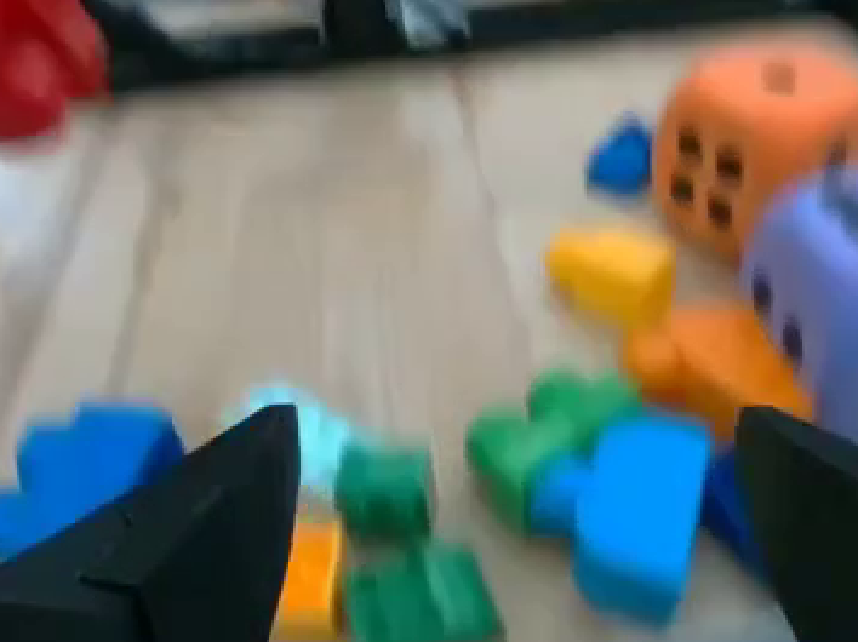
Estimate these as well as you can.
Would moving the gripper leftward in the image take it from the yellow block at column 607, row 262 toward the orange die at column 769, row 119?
no
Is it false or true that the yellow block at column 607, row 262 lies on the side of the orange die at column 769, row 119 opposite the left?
false
